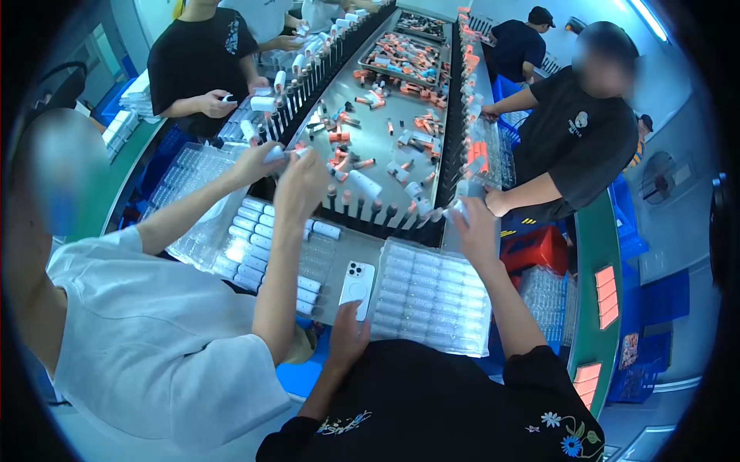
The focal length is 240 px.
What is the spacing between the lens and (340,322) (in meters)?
0.482

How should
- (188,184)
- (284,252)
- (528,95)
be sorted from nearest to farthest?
1. (284,252)
2. (188,184)
3. (528,95)

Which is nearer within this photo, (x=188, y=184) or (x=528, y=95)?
(x=188, y=184)

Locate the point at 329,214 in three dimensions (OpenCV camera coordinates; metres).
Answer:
(-0.111, -0.056, 0.677)

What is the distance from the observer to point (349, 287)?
0.643 metres

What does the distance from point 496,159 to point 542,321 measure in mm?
789

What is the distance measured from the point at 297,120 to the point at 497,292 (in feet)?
2.825

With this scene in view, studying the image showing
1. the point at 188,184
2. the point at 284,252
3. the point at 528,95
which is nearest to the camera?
the point at 284,252

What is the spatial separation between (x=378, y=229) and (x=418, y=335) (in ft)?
1.062

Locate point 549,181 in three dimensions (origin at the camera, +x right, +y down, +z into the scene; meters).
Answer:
(0.573, -0.164, 0.576)

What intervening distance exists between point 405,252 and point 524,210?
0.624m

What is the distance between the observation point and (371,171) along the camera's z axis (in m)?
0.796

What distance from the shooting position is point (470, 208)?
0.401 meters

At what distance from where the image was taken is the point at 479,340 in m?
0.578

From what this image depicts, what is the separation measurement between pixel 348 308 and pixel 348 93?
3.189 ft

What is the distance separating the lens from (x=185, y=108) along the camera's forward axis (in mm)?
529

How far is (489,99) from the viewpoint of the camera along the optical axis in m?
1.173

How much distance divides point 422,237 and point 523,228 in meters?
0.578

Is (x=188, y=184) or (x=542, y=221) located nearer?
(x=188, y=184)

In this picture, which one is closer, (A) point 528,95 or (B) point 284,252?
(B) point 284,252

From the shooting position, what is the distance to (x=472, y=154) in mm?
829

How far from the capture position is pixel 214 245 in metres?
0.613

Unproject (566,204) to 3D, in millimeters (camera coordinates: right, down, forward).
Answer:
(794, -119, 696)
